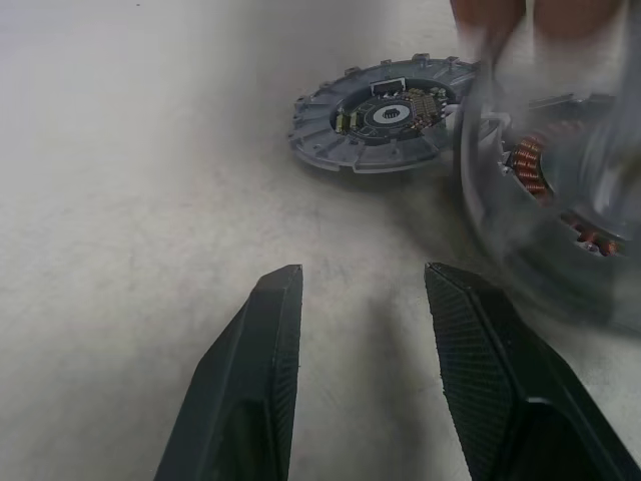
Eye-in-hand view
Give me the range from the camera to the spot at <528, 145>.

Roughly 113 mm

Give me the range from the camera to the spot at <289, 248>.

Roughly 132 mm

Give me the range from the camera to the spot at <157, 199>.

Roughly 152 mm

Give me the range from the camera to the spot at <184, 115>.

Roughly 187 mm

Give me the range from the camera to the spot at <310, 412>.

Roughly 95 mm

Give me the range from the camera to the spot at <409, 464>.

Roughly 87 mm

